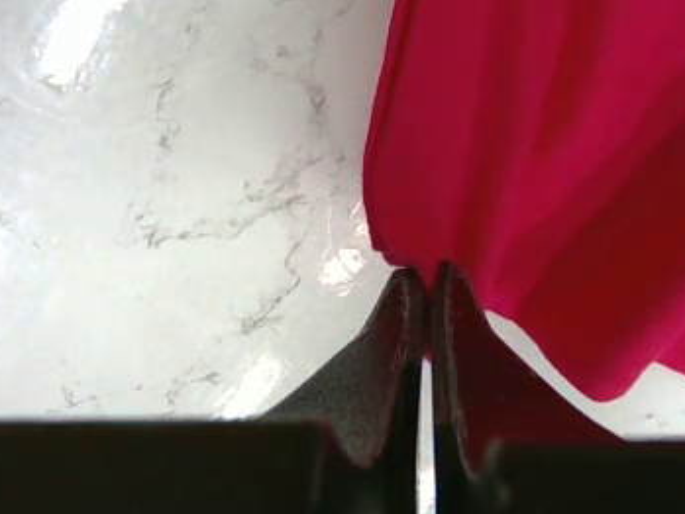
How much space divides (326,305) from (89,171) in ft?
0.20

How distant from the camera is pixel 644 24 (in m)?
0.14

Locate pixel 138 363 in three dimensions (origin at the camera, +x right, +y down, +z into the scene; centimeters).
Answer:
(-4.9, 2.5, 19.6)

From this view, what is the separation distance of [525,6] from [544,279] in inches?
2.54

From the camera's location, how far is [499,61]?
0.486 ft

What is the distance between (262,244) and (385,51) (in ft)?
0.17

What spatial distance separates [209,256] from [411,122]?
5.6 cm

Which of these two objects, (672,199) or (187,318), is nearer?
(672,199)

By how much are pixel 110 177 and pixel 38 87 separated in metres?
0.02

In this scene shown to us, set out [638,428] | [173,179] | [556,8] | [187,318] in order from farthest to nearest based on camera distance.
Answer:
[638,428] > [187,318] > [173,179] > [556,8]

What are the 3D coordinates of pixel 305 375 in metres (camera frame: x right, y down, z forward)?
(-0.009, 0.029, 0.199)

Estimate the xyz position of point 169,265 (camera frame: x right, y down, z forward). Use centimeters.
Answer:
(-3.8, 0.2, 18.0)

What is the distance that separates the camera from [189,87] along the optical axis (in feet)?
0.51

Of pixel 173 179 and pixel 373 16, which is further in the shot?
pixel 173 179

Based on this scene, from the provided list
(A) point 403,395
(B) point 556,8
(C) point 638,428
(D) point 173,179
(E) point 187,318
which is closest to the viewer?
(A) point 403,395

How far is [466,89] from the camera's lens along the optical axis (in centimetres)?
15.1

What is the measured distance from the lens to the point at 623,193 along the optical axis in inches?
6.53

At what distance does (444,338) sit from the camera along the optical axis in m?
0.10

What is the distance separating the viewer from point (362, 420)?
0.08 m

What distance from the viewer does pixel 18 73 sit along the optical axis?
0.15 meters

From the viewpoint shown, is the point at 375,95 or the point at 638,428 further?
the point at 638,428

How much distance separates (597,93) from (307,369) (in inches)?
3.86

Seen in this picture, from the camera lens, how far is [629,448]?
33 mm
